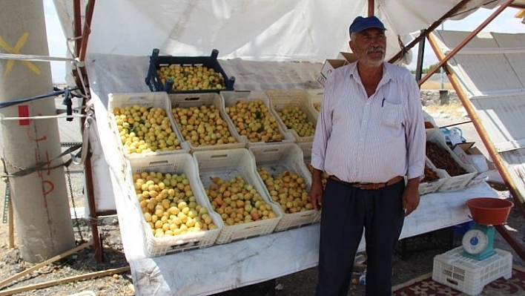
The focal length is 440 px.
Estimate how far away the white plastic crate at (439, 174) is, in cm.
387.3
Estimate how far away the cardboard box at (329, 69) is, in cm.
389.5
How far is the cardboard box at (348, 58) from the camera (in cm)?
398.0
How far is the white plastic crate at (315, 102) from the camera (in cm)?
428.1
